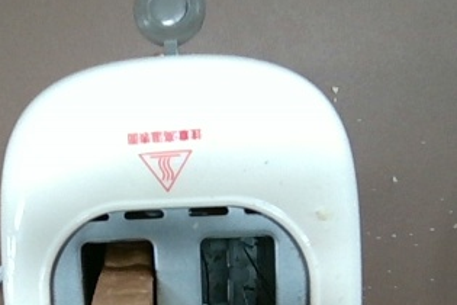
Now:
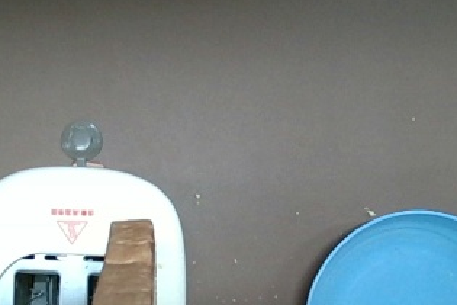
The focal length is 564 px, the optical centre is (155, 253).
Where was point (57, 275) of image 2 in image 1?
[148, 242]
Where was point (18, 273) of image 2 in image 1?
[85, 246]
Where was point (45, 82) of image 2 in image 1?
out of view
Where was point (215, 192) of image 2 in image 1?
[361, 81]
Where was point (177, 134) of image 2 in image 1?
out of view
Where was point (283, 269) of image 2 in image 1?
out of view
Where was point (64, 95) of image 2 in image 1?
out of view
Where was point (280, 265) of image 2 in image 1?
out of view
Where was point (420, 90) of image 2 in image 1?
out of view
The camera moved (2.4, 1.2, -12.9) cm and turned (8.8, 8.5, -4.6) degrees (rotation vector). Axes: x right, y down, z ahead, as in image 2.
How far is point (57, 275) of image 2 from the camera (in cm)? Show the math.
Same point in image 1: (148, 242)
Lens distortion: small
Corrected for the turn = (148, 242) rotated by (-8.8, -8.5, 4.6) degrees = (60, 326)
Parallax in y = 326 - 275 = 51 px
Pixels from centre = 326 - 253 = 73 px
Depth = (focal length · move down - pixels from centre · move ahead) / parallax = (564 · 1.2 - 73 · (-12.9)) / 51 = (676.8 - (-941.7)) / 51 = 1618.5 / 51 = 31.7 cm
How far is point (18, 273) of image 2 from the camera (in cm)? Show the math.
Same point in image 1: (85, 246)
Lens distortion: small
Corrected for the turn = (85, 246) rotated by (-8.8, -8.5, 4.6) degrees = (-6, 325)
Parallax in y = 325 - 273 = 52 px
Pixels from centre = 325 - 253 = 72 px
Depth = (focal length · move down - pixels from centre · move ahead) / parallax = (564 · 1.2 - 72 · (-12.9)) / 52 = (676.8 - (-928.8)) / 52 = 1605.6 / 52 = 30.9 cm
